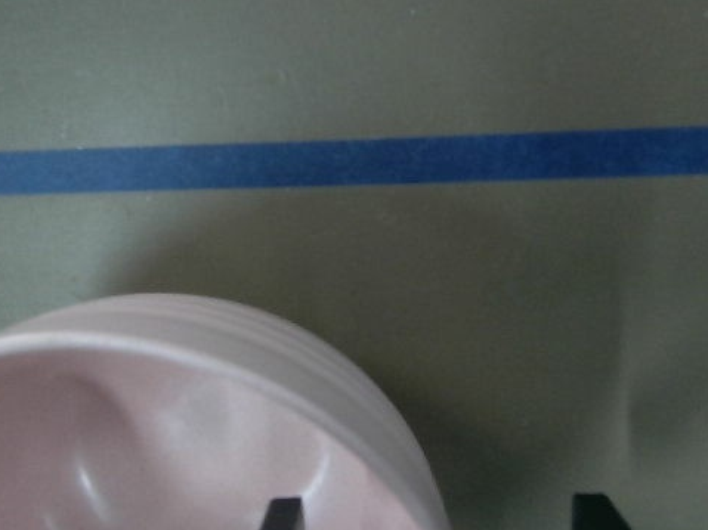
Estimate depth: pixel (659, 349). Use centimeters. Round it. about 15 centimeters
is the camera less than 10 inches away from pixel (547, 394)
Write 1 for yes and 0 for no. 1
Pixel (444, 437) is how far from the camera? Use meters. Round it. about 0.17 meters
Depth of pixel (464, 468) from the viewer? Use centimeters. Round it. about 17 centimeters
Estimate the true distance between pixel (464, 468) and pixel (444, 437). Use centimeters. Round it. about 1 centimeter
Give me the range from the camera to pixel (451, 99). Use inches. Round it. about 5 inches
